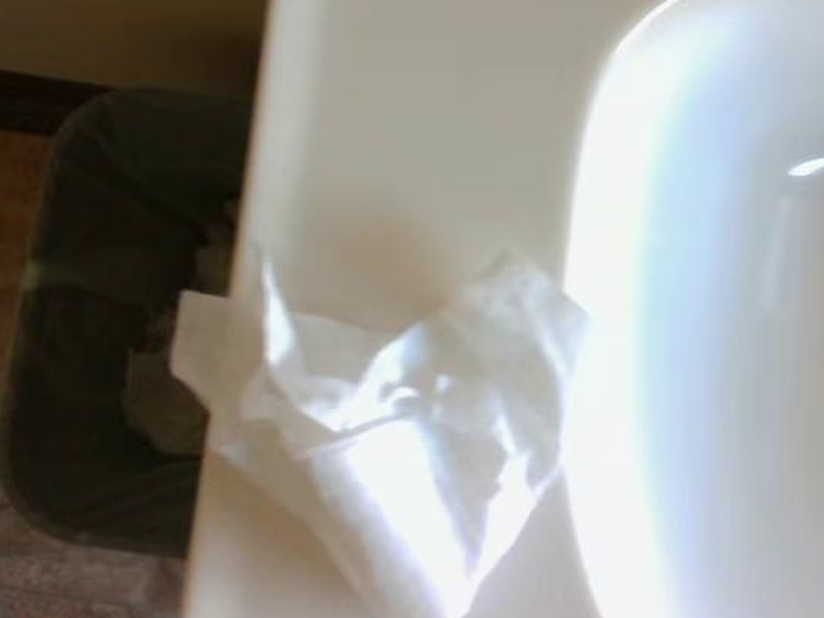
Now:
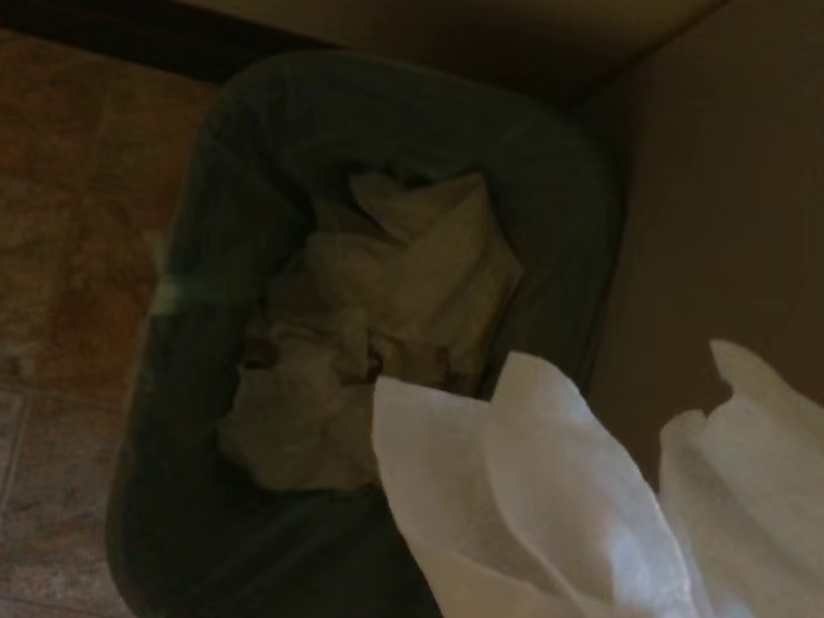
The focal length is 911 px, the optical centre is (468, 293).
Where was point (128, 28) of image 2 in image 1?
[69, 114]
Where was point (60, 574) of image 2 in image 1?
[35, 563]
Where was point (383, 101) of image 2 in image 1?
[189, 120]
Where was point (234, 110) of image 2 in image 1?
[78, 138]
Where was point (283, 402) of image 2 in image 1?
[167, 378]
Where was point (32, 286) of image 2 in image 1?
[5, 326]
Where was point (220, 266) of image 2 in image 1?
[87, 259]
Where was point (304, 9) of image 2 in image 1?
[175, 75]
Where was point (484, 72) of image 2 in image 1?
hidden
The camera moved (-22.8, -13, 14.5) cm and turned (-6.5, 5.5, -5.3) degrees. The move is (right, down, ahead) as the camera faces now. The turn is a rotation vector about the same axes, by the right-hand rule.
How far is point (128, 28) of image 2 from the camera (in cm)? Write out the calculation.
In image 1: (69, 114)
Lens distortion: small
Corrected for the turn = (69, 114) rotated by (6.5, -5.5, 5.3) degrees = (-30, -52)
Shift in x = -30 - 128 = -158 px
Pixels from centre = -30 - 468 = -498 px
Depth = (focal length * move right - pixels from centre * move ahead) / shift = (911 * (-22.8) - (-498) * 14.5) / (-158) = (-20770.8 - (-7221)) / (-158) = -13549.8 / (-158) = 85.8 cm
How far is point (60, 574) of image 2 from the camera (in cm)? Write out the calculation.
In image 1: (35, 563)
Lens distortion: small
Corrected for the turn = (35, 563) rotated by (6.5, -5.5, 5.3) degrees = (-84, 419)
Shift in y = 419 - 574 = -155 px
Pixels from centre = 419 - 293 = 126 px
Depth = (focal length * move down - pixels from centre * move ahead) / shift = (911 * (-13) - 126 * 14.5) / (-155) = (-11843 - 1827) / (-155) = -13670 / (-155) = 88.2 cm
